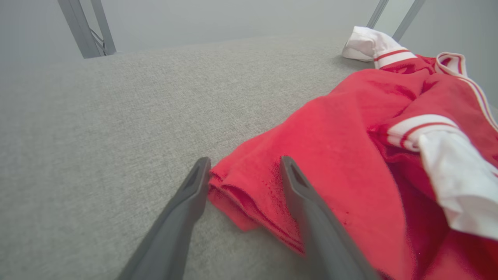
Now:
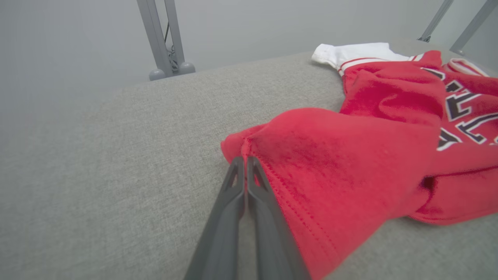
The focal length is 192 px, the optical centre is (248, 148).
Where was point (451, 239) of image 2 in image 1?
hidden
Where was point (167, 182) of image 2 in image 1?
out of view
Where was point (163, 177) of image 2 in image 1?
out of view
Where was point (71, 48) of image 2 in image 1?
out of view
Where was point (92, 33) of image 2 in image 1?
out of view
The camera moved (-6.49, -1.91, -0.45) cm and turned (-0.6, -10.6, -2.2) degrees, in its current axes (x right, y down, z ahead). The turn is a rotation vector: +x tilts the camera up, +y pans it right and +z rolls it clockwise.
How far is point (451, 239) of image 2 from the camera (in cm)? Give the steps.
In image 1: hidden, so can't triangulate
Estimated depth ≈ 10.7 cm
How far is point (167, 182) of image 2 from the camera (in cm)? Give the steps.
In image 1: out of view, so can't triangulate
Estimated depth ≈ 12.4 cm
